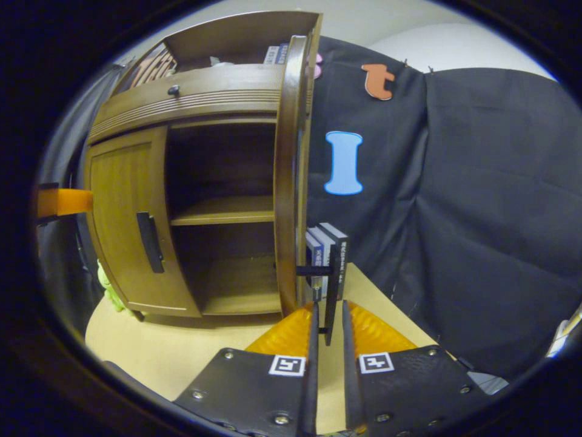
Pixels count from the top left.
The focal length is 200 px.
Give me the range from the camera to the spot at (220, 306). Report lengths in centimeters.
around 45.8 centimetres
How far from the camera would you say the spot at (380, 136) is? Report lengths in centimeters.
around 79.9 centimetres
distance from camera to the spot at (381, 106)? Report lengths in centimeters.
around 78.3 centimetres
From where this photo was taken, how far away is the spot at (370, 218)? Report lengths in centimeters.
around 85.5 centimetres
